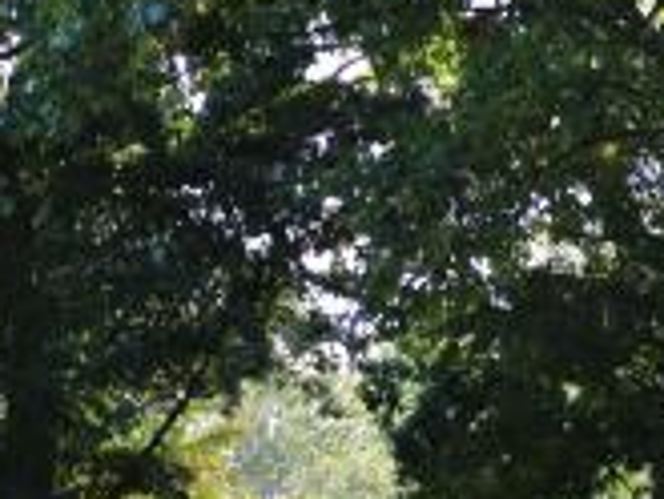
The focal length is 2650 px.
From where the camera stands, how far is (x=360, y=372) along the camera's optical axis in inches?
939

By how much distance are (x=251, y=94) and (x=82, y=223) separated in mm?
1695

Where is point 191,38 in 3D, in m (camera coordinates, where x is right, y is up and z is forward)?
(-1.10, 1.66, 21.05)

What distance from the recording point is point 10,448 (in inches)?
817

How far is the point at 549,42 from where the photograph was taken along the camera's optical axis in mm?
14726

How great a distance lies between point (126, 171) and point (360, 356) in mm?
3161

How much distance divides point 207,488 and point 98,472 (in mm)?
3546

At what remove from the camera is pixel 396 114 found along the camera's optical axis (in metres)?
20.6

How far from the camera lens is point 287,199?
68.1ft

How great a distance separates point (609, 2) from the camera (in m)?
14.6

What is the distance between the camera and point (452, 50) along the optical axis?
725 inches

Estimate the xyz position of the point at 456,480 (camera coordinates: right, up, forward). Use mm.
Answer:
(1111, -2062, 23539)

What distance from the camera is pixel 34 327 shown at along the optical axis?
20.6 meters

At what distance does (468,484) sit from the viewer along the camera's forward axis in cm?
2355

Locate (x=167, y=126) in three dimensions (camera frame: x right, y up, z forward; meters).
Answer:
(-1.29, 0.96, 21.02)

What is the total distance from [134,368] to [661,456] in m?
5.02
